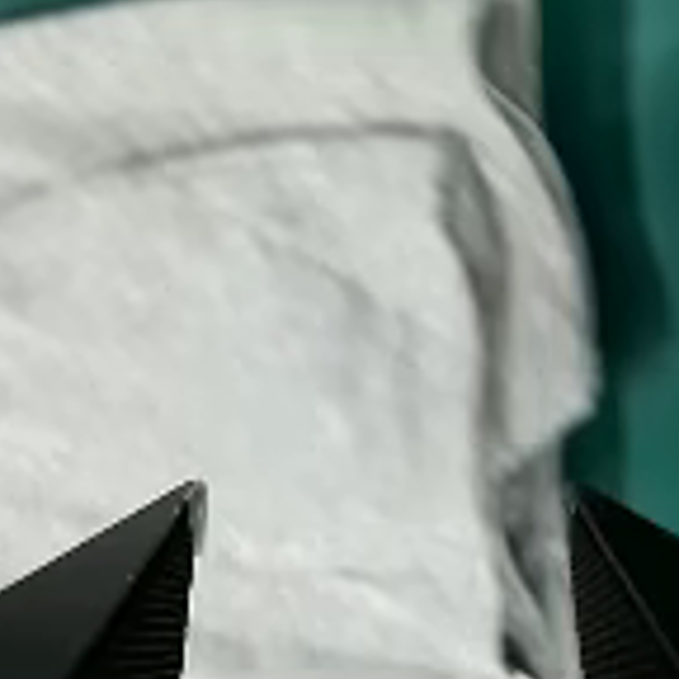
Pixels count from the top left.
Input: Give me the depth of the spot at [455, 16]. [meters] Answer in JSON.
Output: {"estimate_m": 0.196}
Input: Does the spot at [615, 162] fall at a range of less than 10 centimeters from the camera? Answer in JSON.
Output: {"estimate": false}
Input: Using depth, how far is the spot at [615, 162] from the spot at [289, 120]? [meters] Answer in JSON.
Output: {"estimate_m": 0.067}
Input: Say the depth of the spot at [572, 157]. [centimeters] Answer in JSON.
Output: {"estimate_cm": 20.7}
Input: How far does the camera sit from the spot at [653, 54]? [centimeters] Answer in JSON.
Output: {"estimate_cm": 19.0}
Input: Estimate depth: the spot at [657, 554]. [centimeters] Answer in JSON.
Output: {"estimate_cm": 13.5}
